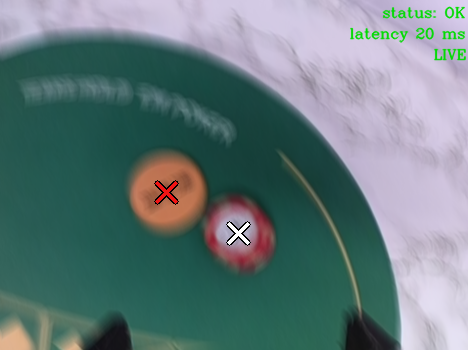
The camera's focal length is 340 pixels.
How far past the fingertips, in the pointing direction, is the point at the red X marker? approx. 129 mm
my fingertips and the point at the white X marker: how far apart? approx. 121 mm
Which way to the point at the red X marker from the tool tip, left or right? left
